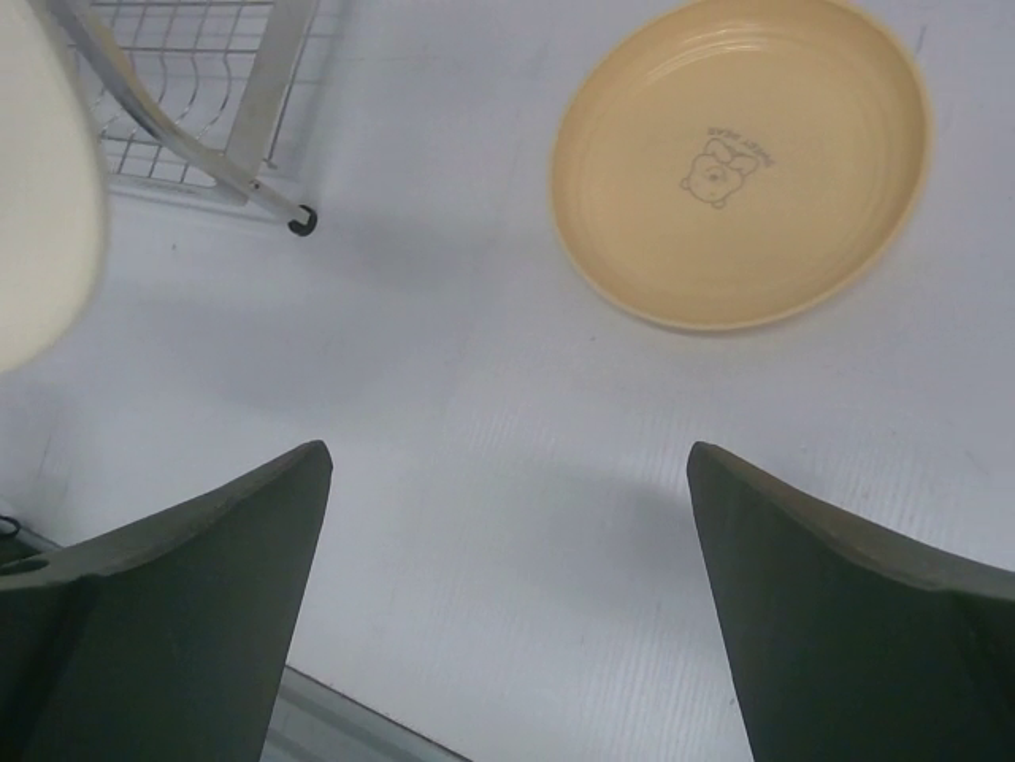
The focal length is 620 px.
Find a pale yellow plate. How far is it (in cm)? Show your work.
Location: (741, 151)
Endpoints: (552, 165), (926, 165)
Span in pixels = 926 − 552 = 374 px
Real span ≈ 19.7 cm
Distance from the camera = focal length × real span / span in pixels = 620 × 19.7 / 374 = 32.7 cm
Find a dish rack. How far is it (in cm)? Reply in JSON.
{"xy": [187, 80], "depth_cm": 55.9}
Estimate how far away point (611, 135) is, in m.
0.385
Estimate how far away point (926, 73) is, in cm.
33.1
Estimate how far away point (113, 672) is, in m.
0.071
